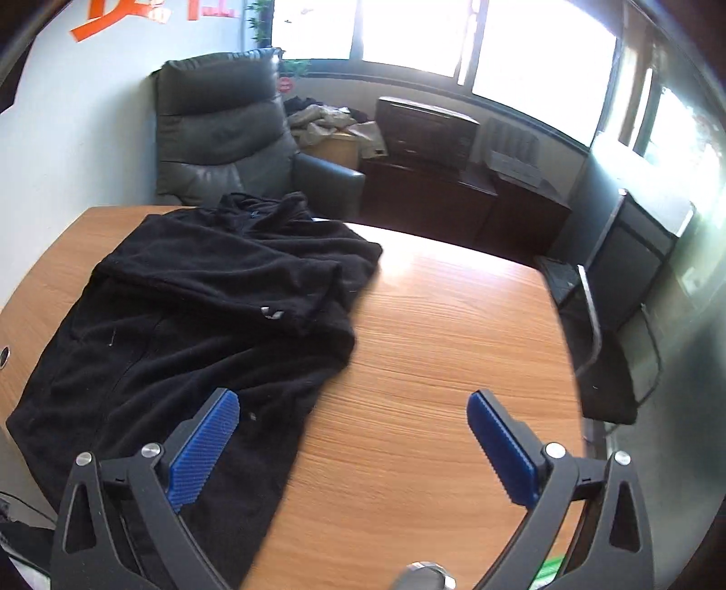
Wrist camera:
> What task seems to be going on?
Folding a dark garment.
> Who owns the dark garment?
Can't tell from the photo.
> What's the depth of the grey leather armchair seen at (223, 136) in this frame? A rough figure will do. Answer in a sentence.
The grey leather armchair seen at (223, 136) appears at a camera distance of 865 millimetres.
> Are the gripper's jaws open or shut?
The gripper's jaws are open.
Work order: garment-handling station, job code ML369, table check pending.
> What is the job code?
The job code is ML369.
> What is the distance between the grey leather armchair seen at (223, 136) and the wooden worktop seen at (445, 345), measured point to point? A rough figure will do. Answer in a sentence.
As the crow flies, the grey leather armchair seen at (223, 136) to the wooden worktop seen at (445, 345) is 1097 millimetres.
